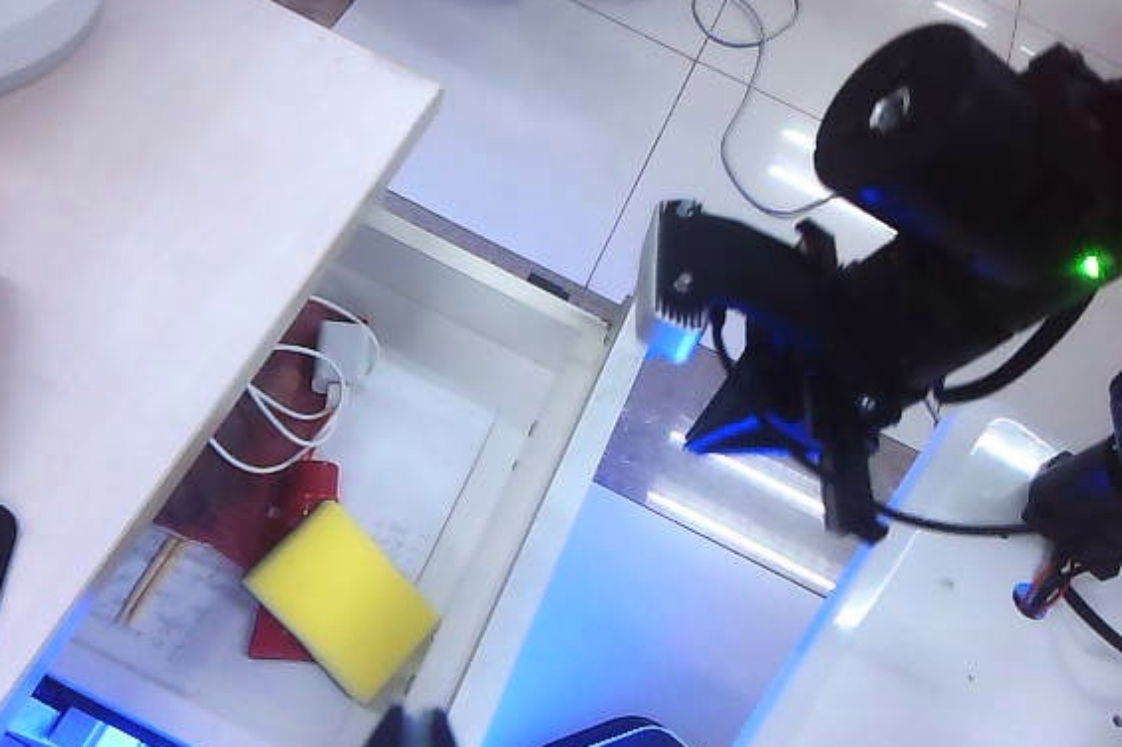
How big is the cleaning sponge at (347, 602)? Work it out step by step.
Physical size ~ 10.2 cm
Opposite edges: (286, 539), (403, 660)
Apparent size = sqrt((403 - 286)**2 + (660 - 539)**2) = 168 px
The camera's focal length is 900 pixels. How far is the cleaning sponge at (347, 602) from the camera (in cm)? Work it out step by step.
Depth = focal length * physical size / apparent size = 900 * 10.2 / 168 = 54.6 cm
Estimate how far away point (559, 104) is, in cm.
167.3
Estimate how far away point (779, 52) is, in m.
1.86
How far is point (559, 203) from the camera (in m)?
1.56
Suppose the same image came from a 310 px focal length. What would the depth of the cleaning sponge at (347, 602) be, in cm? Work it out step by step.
Depth = focal length * physical size / apparent size = 310 * 10.2 / 168 = 18.8 cm
